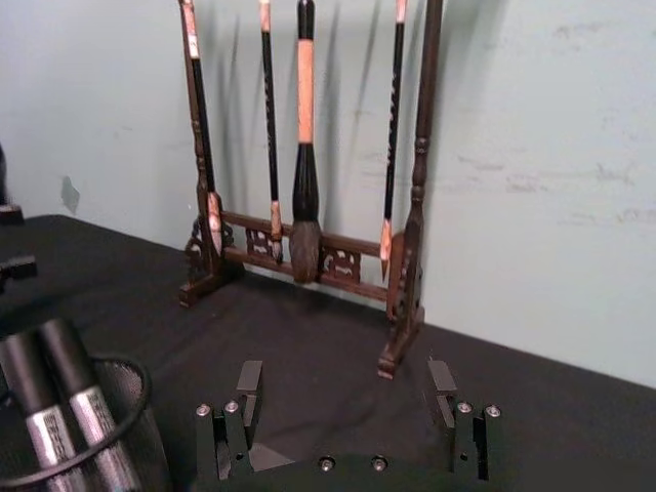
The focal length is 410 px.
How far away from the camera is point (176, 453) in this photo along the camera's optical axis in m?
0.294

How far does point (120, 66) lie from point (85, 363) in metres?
0.488

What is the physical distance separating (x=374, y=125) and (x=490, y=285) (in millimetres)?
192

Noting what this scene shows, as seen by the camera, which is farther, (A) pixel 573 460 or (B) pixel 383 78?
(B) pixel 383 78

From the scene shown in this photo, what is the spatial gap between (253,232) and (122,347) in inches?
7.03

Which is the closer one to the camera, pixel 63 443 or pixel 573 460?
pixel 63 443

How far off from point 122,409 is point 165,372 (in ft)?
0.435

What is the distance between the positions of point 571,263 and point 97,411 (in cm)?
36.8

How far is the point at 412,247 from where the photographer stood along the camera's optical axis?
13.87 inches

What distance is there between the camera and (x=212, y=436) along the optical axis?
12.9 cm

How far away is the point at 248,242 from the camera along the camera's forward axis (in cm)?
45.9

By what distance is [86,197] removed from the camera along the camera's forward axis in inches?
28.94

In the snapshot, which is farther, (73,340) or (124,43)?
(124,43)

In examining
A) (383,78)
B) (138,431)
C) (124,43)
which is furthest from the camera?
(124,43)

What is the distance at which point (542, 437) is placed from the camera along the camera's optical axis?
301 millimetres

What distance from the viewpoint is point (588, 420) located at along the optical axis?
1.029 ft

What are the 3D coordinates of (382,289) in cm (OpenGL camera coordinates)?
(5.5, -4.2, -39.0)

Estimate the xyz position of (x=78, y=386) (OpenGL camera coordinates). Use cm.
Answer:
(-14.0, -8.0, -22.7)

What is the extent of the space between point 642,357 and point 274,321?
344 millimetres

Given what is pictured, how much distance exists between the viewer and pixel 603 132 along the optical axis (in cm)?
30.0

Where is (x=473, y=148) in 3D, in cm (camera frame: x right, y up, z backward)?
(13.0, 8.6, -35.4)

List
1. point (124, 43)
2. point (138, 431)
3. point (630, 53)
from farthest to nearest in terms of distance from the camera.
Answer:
point (124, 43) → point (630, 53) → point (138, 431)

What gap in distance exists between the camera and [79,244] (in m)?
0.655
